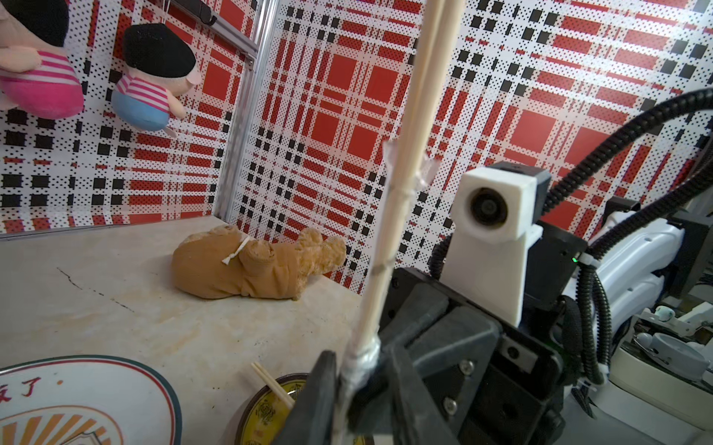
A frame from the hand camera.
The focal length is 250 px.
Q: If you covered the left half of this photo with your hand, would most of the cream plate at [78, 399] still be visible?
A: no
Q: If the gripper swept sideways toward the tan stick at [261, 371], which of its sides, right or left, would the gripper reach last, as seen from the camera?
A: left
